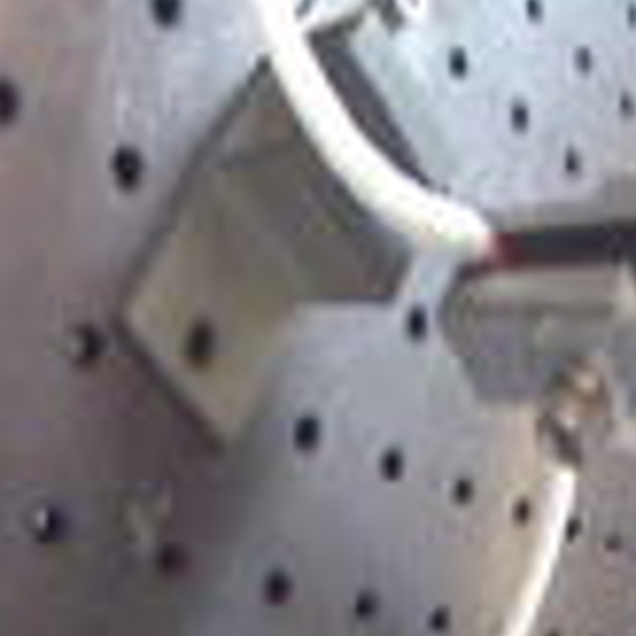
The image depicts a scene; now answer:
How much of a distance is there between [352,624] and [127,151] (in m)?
0.09

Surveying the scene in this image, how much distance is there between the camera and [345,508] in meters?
0.17

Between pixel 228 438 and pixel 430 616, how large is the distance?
0.08 meters

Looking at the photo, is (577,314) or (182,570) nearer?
(577,314)

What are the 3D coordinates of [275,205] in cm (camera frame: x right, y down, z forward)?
(-0.8, -1.5, 14.7)

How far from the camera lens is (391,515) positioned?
18.3cm

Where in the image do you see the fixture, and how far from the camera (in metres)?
(244, 267), 0.154 metres

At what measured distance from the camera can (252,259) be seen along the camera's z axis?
0.15 metres

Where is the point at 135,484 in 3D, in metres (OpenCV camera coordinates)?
(-0.033, 0.023, 0.145)

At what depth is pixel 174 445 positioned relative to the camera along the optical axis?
0.15 meters

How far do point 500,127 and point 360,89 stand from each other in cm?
7.0

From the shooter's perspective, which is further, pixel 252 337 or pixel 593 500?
pixel 593 500

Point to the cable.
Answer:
(329, 127)

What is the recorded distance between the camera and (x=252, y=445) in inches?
6.31

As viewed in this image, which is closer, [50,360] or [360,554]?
[50,360]

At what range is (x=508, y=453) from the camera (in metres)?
0.21

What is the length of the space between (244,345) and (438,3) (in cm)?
8.1

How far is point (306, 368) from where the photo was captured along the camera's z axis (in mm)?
168

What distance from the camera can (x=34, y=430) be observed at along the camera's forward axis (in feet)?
0.44
